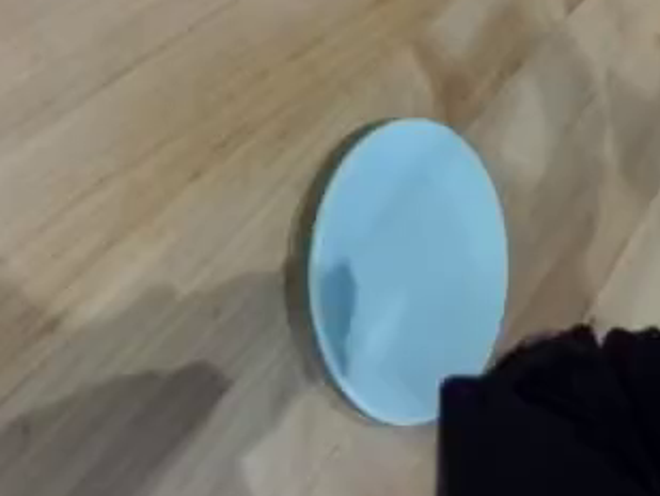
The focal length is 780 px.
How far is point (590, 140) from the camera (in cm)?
41.2
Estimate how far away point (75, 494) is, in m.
0.20
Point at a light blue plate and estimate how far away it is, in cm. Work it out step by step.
Position in the image: (411, 238)
Endpoints: (407, 120), (407, 424)
Size in the image = 424 - 120 = 304 px
Physical size ≈ 11.4 cm
Distance = focal length * physical size / size in the image = 780 * 11.4 / 304 = 29.2 cm
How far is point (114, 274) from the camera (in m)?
0.21
